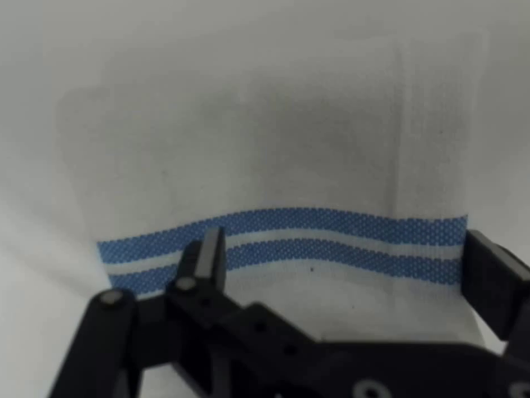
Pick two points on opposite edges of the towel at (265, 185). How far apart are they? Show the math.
True size ~ 16.3 cm
Edge pixels: (72, 184), (464, 188)
Apparent size = sqrt((464 - 72)**2 + (188 - 184)**2) = 392 px
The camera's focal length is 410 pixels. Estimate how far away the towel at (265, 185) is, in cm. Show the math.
Depth = focal length * true size / apparent size = 410 * 16.3 / 392 = 17.0 cm
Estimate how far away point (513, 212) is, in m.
0.197
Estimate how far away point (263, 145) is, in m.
0.177
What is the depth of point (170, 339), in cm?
11.3
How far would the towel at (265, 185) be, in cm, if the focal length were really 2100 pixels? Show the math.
Depth = focal length * true size / apparent size = 2100 * 16.3 / 392 = 87.3 cm
